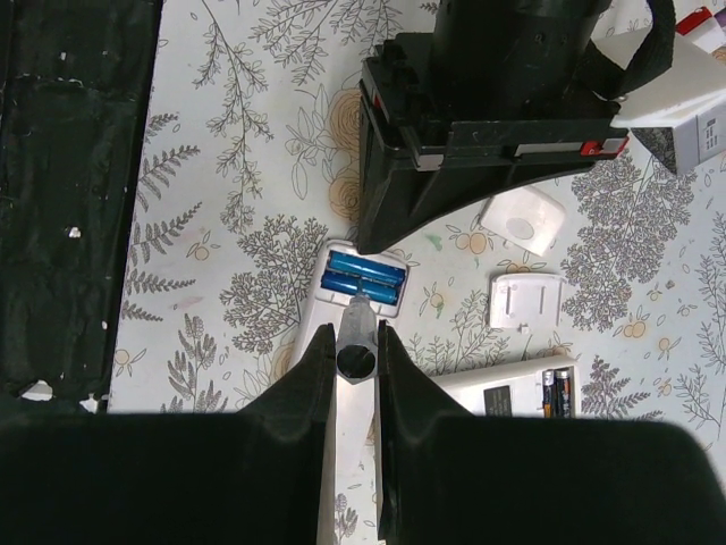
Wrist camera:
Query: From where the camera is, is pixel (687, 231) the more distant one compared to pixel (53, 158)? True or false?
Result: True
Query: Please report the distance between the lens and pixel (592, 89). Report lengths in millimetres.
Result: 178 mm
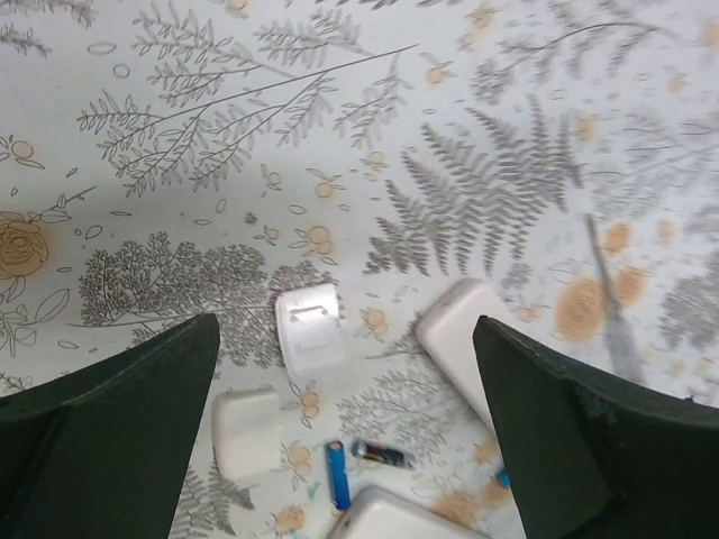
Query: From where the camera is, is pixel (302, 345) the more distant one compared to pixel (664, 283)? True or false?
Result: False
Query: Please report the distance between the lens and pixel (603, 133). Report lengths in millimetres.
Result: 281 mm
